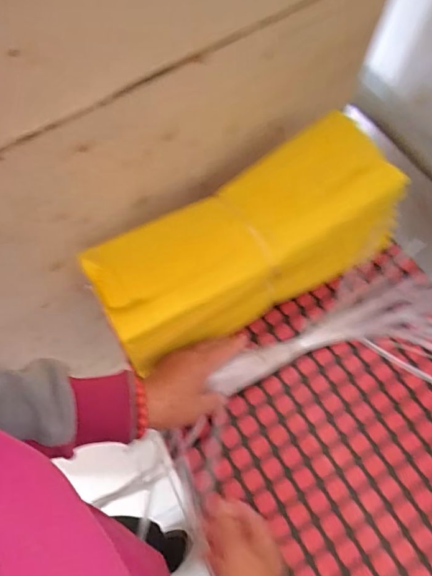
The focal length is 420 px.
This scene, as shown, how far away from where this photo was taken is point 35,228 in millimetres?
436

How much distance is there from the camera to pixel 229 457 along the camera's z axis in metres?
0.478

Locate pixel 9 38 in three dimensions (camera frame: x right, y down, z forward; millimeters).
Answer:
(-123, -148, 248)

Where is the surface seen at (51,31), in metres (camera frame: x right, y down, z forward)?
(-0.092, -0.144, 0.235)

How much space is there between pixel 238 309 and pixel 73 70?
0.291 m

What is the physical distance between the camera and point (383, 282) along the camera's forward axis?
55.8cm

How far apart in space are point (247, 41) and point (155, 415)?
381 mm

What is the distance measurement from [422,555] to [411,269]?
1.119 feet

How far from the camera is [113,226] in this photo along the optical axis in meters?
0.517

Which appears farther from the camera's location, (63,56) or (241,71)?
(241,71)

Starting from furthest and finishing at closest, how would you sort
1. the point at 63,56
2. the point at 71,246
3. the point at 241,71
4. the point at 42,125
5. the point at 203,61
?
the point at 71,246, the point at 241,71, the point at 203,61, the point at 42,125, the point at 63,56

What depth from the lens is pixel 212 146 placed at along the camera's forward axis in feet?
1.721

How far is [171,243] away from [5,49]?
0.236 meters

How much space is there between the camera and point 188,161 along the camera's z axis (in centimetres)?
51.7

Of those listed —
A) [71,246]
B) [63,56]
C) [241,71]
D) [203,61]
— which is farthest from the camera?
[71,246]

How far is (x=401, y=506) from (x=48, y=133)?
50.2 centimetres

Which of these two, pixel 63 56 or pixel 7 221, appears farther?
pixel 7 221

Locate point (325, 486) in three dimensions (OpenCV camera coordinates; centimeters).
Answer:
(11.9, 21.6, 45.9)

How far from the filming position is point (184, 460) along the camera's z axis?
0.475 metres

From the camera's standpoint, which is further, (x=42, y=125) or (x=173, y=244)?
(x=173, y=244)

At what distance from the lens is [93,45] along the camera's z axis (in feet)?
0.865

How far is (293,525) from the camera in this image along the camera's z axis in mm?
444

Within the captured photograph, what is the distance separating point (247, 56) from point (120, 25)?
0.219 m
